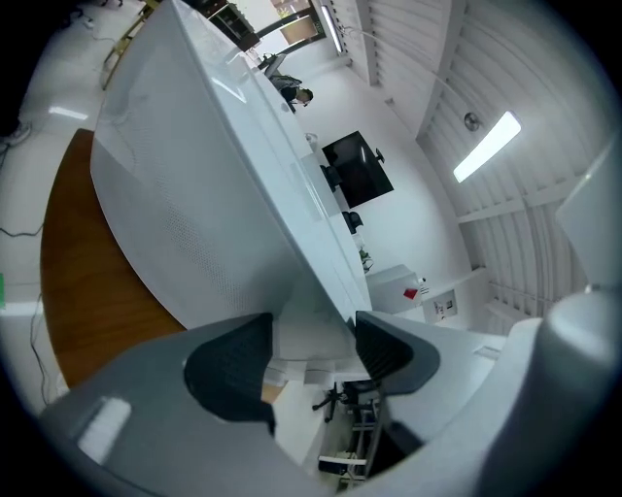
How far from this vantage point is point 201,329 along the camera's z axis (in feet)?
0.170
